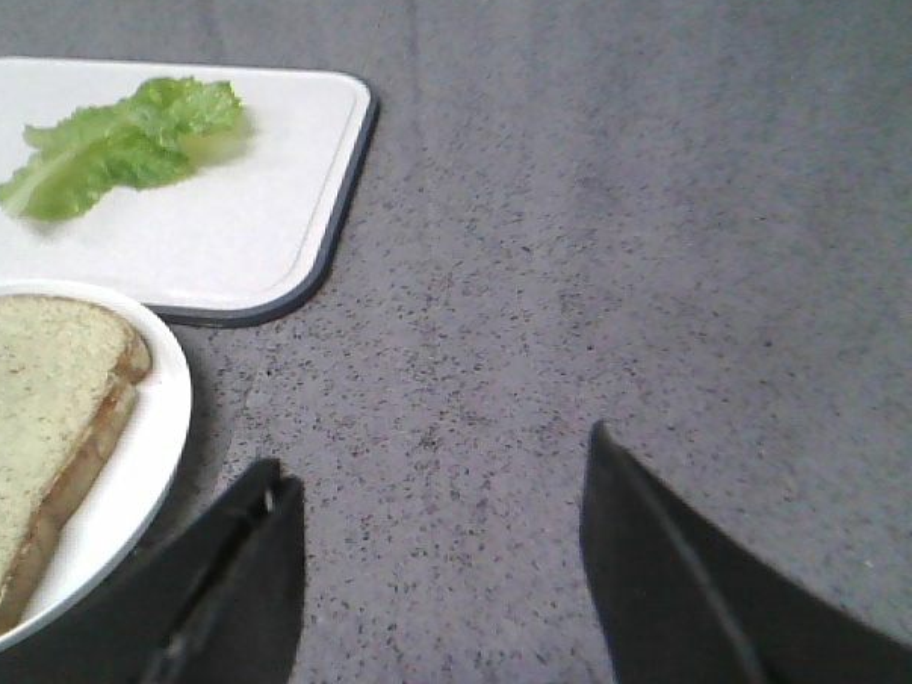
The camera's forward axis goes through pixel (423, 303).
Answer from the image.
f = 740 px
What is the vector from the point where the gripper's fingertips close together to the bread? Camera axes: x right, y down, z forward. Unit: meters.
(-0.164, -0.004, 0.200)
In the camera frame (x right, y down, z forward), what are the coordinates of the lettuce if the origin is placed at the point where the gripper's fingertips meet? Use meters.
(-0.181, -0.127, 0.328)
